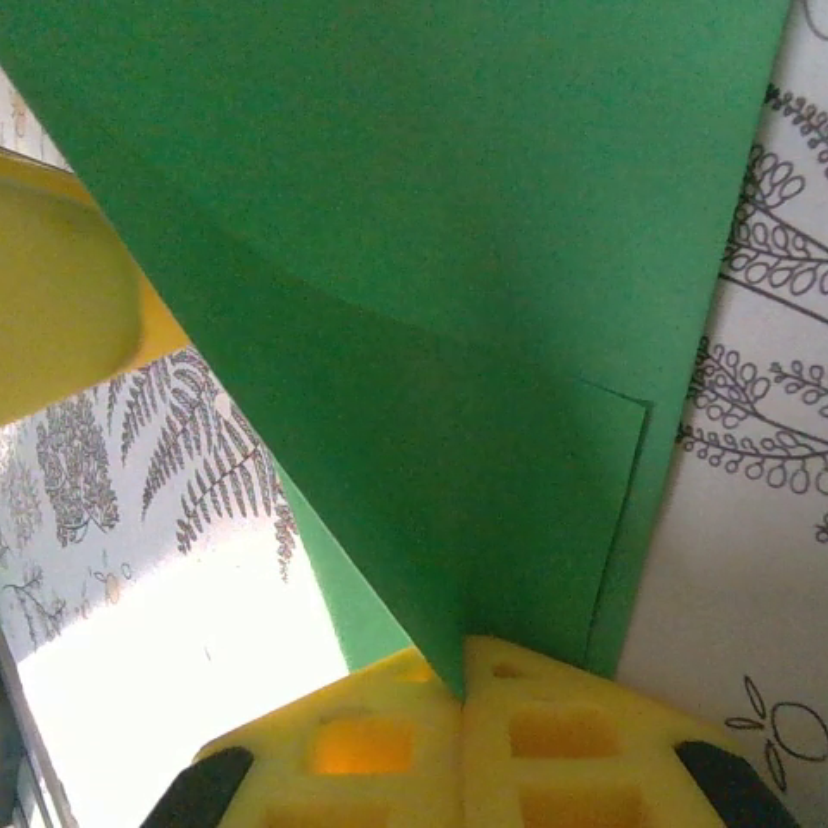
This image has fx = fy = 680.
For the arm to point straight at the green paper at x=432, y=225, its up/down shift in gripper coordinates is 5.8 cm up.
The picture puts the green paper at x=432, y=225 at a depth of 8.1 cm.
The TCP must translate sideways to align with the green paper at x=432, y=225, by 0.4 cm to the left.
